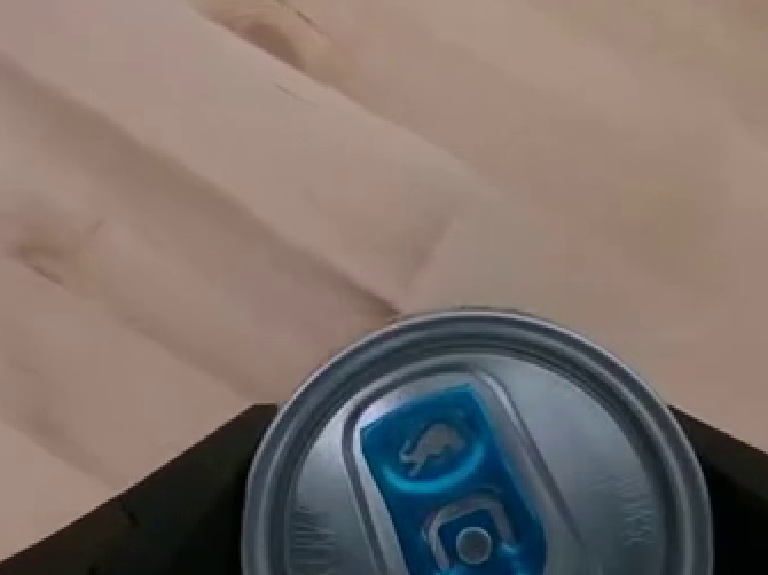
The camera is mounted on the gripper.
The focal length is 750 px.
Q1. fingertips to the silver can @ (480, 514) under 8 cm? Answer in JSON.
A1. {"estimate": true}

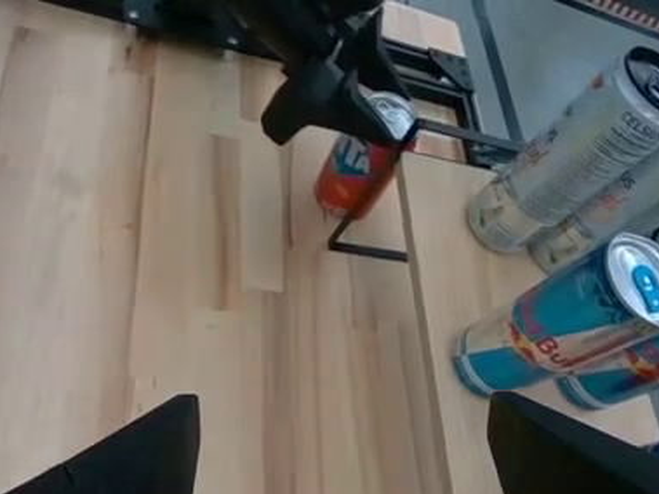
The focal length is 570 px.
Q2. fingertips to the red can @ (359, 171) under 30 cm? Answer in JSON.
A2. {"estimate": false}

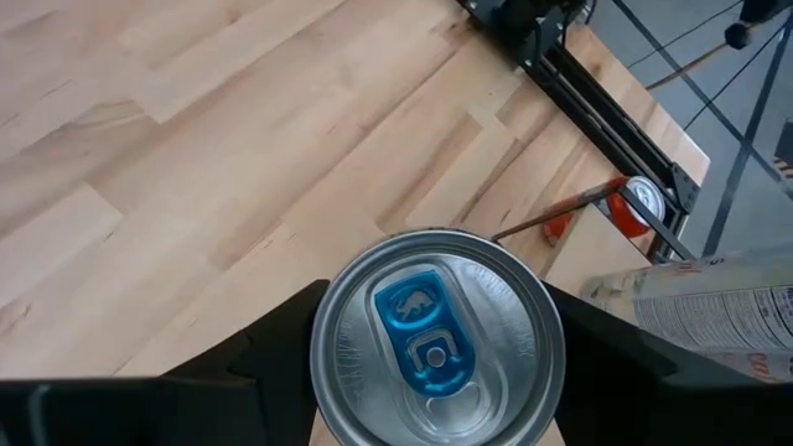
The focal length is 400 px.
Q3. fingertips to the silver can @ (439, 338) under 7 cm? Answer in JSON.
A3. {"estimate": true}

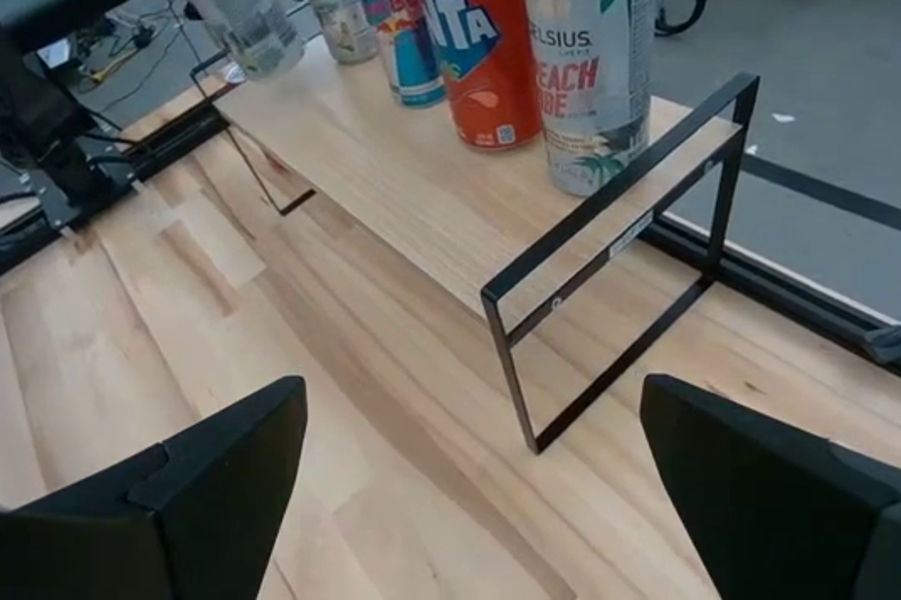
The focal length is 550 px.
Q4. fingertips to the blue can @ (417, 96) under 14 cm? Answer in JSON.
A4. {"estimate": false}

